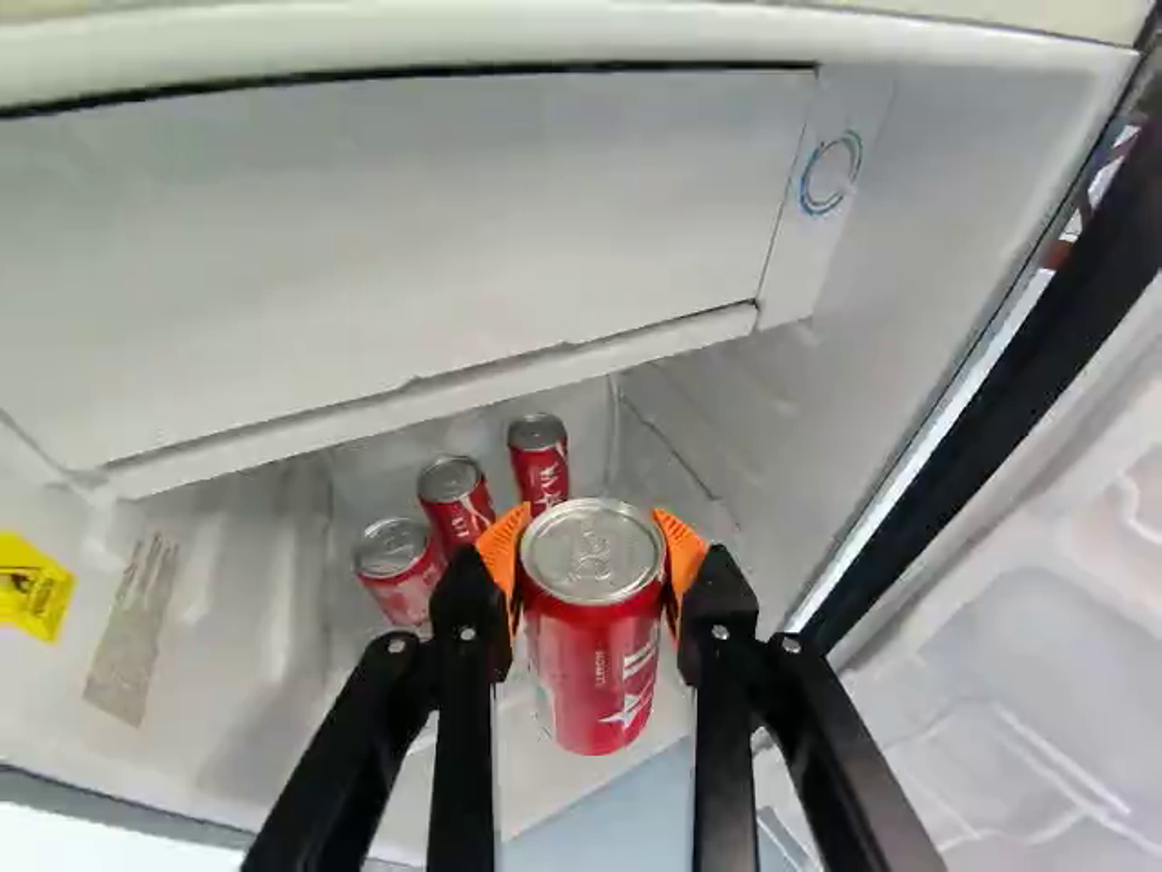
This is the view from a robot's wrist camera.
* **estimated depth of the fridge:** 27 centimetres
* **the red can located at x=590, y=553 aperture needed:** 5 centimetres
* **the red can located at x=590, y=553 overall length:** 11 centimetres
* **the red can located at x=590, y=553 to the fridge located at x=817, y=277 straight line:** 23 centimetres
